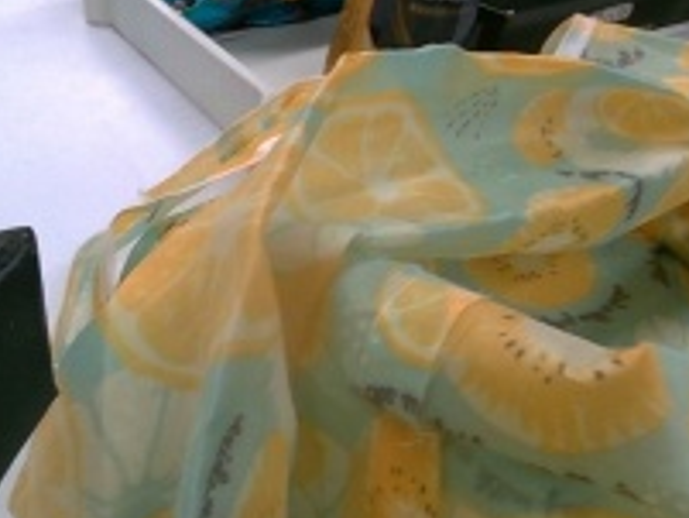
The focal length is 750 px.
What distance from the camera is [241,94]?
0.28m

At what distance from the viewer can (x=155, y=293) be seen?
0.418 feet

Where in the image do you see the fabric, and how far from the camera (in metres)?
(485, 361), 0.114 metres

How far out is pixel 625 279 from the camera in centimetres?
25.8

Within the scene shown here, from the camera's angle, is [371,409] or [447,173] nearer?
[371,409]

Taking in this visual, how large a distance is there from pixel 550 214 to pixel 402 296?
0.07 meters

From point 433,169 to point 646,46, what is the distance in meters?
0.11

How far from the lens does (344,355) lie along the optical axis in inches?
5.22

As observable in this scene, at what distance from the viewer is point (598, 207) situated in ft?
0.62

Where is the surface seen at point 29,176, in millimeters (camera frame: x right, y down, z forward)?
(-114, -30, 263)

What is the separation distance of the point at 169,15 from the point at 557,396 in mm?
255

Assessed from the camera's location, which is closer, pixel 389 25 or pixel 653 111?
pixel 653 111

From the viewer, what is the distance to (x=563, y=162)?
19.5cm

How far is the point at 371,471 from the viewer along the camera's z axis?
0.14 metres

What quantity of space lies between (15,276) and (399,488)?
7.6cm

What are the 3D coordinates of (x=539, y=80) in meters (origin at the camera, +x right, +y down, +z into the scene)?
(0.051, -0.047, 0.193)

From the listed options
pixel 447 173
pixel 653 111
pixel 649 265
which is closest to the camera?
pixel 447 173

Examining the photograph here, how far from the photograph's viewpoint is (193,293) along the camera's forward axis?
0.13m
